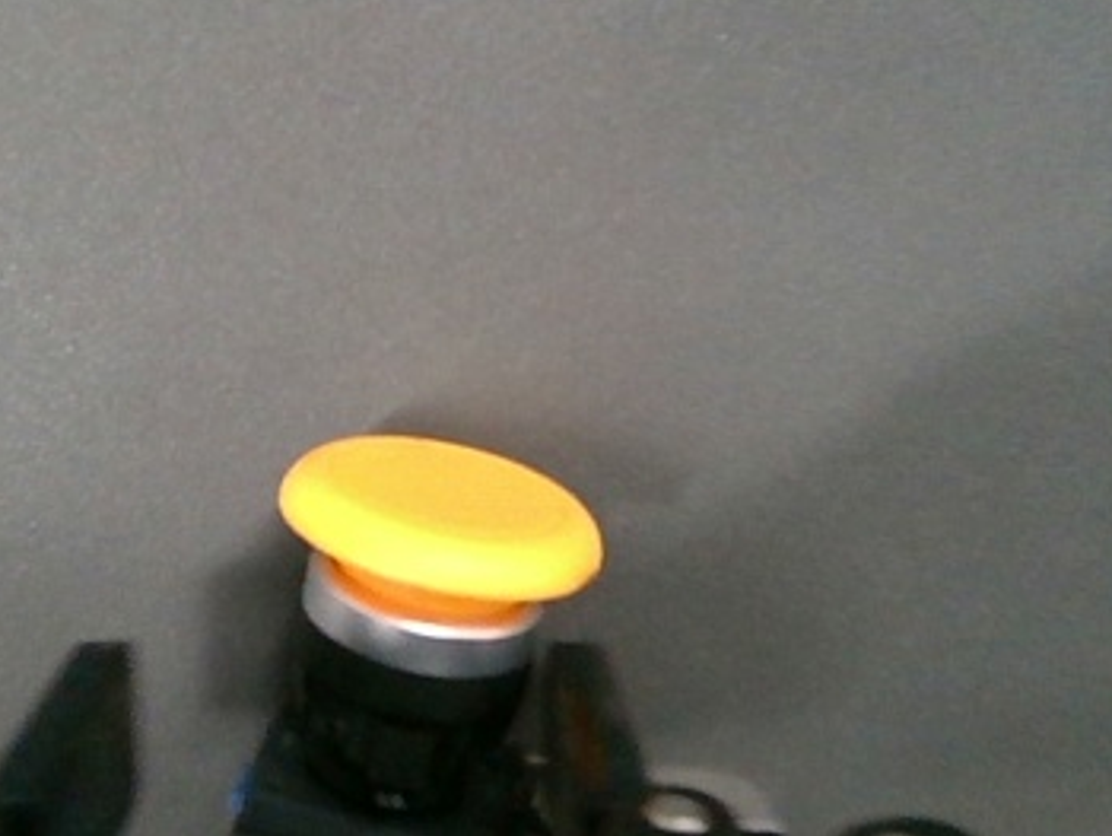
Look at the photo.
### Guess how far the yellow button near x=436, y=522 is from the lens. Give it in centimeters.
14.0 centimeters

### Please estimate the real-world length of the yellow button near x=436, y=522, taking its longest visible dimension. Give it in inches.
1.5 inches

